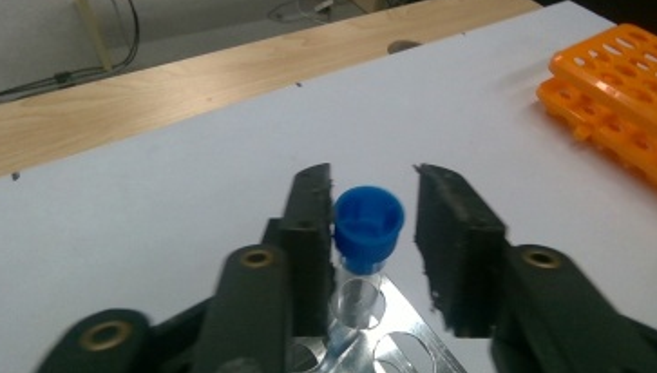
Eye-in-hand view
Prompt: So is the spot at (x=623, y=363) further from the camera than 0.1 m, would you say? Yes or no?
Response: no

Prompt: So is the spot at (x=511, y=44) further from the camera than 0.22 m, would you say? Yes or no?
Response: yes

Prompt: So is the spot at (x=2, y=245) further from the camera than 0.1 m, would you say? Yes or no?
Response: yes

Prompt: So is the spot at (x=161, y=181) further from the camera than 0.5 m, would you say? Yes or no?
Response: no

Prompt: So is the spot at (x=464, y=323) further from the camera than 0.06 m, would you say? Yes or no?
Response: yes

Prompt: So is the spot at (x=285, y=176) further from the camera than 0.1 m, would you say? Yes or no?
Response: yes

